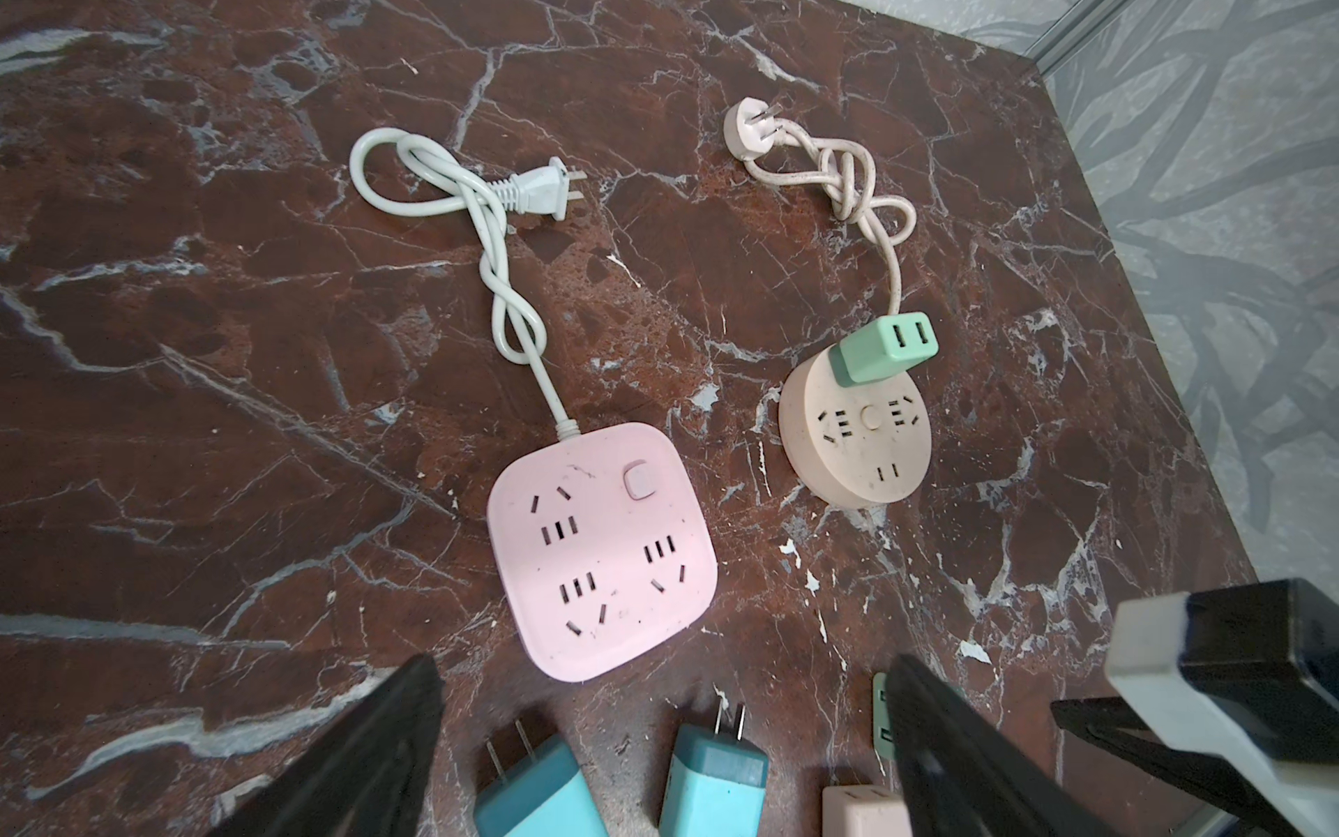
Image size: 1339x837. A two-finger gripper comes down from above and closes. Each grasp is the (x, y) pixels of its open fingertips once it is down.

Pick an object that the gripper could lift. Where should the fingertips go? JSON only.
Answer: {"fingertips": [[459, 295], [587, 221]]}

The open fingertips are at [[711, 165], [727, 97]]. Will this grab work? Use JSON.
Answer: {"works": false, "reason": "slips"}

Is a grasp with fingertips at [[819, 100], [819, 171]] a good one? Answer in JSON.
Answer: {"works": false, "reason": "finger_hits_object"}

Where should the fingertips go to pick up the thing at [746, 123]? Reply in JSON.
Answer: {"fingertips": [[817, 225], [817, 130]]}

